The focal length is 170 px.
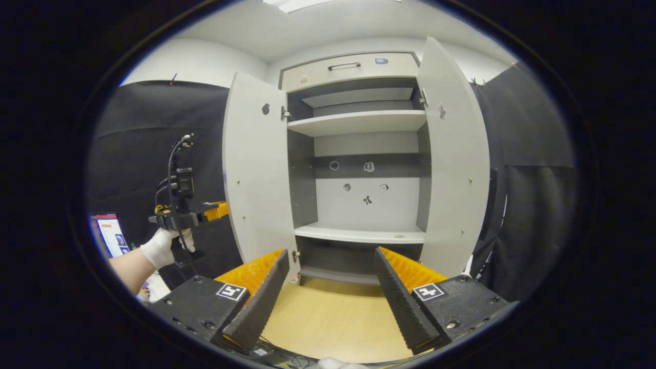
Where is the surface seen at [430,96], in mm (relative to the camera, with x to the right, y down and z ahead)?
(250, -257, 287)

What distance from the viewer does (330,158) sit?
0.80 m

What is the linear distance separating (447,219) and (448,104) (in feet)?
0.86

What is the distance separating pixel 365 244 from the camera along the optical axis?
0.84m

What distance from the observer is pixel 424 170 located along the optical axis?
0.55 m

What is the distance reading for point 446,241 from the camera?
10.40 inches

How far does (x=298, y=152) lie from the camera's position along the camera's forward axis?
626 millimetres

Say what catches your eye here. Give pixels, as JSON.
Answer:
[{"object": "wooden floor", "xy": [333, 323]}]

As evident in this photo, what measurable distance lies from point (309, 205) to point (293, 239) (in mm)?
211

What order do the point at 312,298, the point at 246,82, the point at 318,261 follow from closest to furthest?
the point at 246,82 < the point at 312,298 < the point at 318,261

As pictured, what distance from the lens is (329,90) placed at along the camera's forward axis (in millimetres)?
509

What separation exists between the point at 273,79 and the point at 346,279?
5.756 ft

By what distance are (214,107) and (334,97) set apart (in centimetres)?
87.2

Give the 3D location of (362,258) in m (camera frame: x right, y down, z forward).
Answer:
(0.163, 0.389, 0.724)

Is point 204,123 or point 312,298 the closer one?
point 312,298

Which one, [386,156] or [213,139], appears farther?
[213,139]

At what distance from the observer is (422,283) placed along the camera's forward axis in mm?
76

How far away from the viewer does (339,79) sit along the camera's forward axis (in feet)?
1.39
